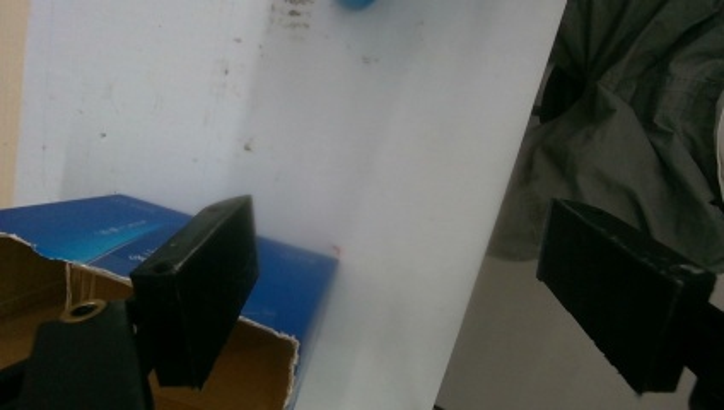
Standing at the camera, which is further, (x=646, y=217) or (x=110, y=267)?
(x=646, y=217)

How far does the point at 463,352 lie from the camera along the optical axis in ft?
3.467

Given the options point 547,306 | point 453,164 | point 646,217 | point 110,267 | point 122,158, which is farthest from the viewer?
point 547,306

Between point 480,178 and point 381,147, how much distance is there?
0.099 metres

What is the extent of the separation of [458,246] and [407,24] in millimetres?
215

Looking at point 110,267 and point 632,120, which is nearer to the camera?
point 110,267

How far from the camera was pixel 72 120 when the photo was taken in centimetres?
37.9

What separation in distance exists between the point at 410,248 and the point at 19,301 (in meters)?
0.344

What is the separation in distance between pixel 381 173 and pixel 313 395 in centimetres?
25.4

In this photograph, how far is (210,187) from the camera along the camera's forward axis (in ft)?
1.239

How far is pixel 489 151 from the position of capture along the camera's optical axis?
34.9 centimetres

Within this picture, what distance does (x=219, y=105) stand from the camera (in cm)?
36.4

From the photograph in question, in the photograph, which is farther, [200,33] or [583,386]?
[583,386]

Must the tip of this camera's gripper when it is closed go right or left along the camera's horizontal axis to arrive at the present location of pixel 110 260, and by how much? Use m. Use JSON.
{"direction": "left", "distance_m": 0.176}

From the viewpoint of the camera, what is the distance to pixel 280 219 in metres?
0.376

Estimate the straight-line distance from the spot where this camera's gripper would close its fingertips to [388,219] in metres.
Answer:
0.254

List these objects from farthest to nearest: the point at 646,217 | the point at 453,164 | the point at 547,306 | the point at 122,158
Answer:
1. the point at 547,306
2. the point at 646,217
3. the point at 122,158
4. the point at 453,164

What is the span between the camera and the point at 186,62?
1.181ft

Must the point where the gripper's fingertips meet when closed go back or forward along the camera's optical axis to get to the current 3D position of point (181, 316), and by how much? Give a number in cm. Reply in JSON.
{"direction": "back", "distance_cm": 4.3}

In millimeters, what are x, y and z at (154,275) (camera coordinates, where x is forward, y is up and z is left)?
(68, -13, 38)

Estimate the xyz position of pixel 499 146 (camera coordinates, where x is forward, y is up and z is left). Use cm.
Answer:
(34.8, 5.6, -12.9)

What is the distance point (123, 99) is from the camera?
37.1 cm

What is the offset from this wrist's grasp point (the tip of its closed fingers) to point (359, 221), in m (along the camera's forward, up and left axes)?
(0.256, -0.008, 0.013)

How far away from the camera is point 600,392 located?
1.023 m

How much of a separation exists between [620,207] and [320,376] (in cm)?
38.5

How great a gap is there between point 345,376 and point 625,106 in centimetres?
43.3

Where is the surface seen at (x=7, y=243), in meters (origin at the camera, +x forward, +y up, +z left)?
(0.295, -0.030, 0.284)
